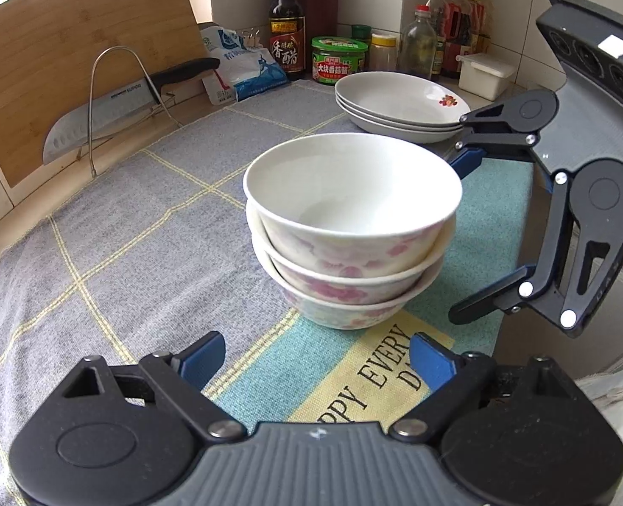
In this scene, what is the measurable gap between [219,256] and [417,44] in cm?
51.6

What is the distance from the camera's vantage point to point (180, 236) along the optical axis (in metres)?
0.253

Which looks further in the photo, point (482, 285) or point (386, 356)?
point (482, 285)

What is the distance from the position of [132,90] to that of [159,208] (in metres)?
0.208

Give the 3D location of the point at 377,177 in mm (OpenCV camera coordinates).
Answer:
(42, -49, 197)

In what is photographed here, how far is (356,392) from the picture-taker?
6.62 inches

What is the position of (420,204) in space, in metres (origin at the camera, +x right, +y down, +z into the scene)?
(0.065, -0.029, 0.179)

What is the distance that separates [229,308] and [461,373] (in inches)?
6.25

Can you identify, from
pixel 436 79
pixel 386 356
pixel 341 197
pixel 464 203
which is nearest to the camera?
pixel 386 356

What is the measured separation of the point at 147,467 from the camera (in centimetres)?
4.1

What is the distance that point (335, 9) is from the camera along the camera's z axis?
20.36 inches

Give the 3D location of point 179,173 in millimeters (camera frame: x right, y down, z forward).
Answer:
(-146, -88, 321)

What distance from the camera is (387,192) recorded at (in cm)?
19.6

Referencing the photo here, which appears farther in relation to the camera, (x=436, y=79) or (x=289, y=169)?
(x=436, y=79)

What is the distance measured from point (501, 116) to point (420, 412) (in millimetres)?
201

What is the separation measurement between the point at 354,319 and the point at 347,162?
10.1cm

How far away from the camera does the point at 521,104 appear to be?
0.161 m

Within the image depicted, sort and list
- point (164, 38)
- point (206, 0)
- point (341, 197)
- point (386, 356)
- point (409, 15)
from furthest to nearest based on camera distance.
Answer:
1. point (409, 15)
2. point (206, 0)
3. point (164, 38)
4. point (341, 197)
5. point (386, 356)

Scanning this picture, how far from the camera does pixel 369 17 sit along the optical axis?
518 mm

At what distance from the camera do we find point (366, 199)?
20.2 centimetres

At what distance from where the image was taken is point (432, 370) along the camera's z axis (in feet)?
0.370

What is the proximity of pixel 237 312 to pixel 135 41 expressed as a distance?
41.3cm
